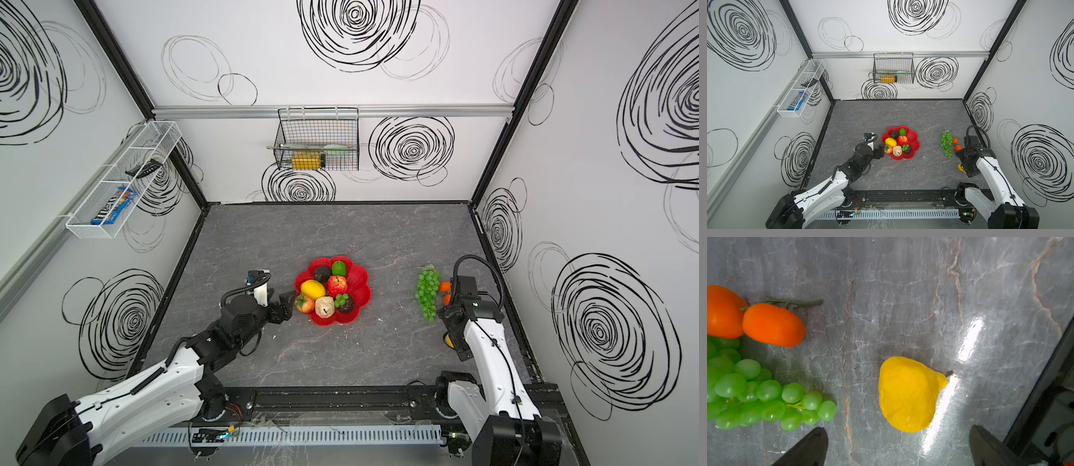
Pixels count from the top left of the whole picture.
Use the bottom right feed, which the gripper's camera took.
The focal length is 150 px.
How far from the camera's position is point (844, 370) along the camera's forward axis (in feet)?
0.536

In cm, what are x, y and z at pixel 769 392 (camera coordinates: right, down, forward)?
(-11.0, 3.5, 14.8)

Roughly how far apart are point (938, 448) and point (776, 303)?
21.9 cm

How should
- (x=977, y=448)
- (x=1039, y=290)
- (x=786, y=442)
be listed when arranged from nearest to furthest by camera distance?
1. (x=977, y=448)
2. (x=1039, y=290)
3. (x=786, y=442)

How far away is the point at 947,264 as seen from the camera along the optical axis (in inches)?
4.95

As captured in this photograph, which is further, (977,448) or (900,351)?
(900,351)

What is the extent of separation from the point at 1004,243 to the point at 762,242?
0.703ft

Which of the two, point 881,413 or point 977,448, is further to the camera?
point 881,413

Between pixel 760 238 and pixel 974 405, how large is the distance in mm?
254

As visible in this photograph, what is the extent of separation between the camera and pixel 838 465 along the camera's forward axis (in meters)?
0.193

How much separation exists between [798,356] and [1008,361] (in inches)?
8.20

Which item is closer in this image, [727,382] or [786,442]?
[727,382]

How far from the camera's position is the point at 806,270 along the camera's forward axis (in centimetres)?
14.6

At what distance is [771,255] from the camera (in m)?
0.148

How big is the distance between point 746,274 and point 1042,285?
27.0 cm

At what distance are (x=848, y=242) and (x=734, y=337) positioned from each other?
0.134 metres

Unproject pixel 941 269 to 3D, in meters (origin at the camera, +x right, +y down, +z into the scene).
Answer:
(0.044, -0.066, 0.128)

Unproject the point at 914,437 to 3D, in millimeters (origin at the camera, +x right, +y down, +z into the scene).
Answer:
(26, 87, 168)

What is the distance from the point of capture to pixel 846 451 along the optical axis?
7.35 inches

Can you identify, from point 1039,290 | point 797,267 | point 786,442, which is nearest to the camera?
point 1039,290

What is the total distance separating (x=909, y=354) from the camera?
0.149 m

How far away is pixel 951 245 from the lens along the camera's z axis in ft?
0.400

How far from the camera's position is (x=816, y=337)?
160mm
